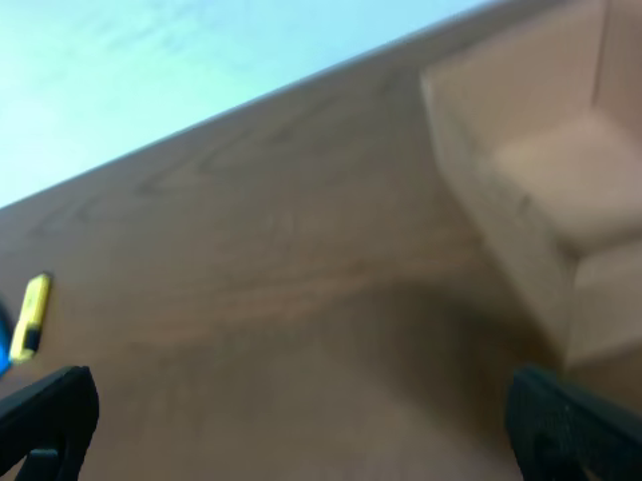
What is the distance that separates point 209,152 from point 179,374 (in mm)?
302

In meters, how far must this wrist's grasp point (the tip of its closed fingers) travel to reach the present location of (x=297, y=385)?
0.236

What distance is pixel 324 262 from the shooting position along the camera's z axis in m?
0.379

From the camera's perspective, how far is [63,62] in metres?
0.544

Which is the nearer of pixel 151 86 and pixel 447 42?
pixel 447 42

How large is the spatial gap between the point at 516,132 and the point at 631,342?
0.186m

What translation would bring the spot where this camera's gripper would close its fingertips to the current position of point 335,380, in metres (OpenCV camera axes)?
(0.015, 0.065, 0.216)

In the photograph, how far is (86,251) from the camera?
20.79 inches

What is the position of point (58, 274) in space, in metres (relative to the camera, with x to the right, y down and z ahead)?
(-0.328, 0.043, 0.520)

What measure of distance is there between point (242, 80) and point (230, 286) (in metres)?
0.319

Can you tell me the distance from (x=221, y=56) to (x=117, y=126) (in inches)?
7.66

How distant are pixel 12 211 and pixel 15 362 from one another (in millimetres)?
344

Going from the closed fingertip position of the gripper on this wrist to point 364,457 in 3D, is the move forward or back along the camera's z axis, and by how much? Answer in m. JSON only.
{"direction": "forward", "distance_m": 0.179}

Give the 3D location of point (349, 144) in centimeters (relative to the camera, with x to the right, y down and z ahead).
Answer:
(3.0, -10.1, 46.2)

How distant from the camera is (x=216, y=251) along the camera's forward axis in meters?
0.439

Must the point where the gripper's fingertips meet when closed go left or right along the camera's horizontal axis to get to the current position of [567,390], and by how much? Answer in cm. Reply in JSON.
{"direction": "right", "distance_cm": 5.0}

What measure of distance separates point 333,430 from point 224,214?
0.264 metres

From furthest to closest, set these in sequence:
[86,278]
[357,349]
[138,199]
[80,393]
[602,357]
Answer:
[138,199]
[86,278]
[357,349]
[602,357]
[80,393]

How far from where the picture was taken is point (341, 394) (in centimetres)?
30.3

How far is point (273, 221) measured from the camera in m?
0.435

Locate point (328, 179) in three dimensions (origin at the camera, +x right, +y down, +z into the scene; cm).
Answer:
(0.7, -6.2, 44.1)

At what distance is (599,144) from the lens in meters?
0.349

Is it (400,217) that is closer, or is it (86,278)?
(400,217)

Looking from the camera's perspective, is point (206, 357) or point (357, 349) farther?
point (206, 357)

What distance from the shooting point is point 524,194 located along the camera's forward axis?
0.347 metres

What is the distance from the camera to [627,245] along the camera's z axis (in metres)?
0.295

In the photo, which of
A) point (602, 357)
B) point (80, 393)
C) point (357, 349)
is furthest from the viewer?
point (357, 349)
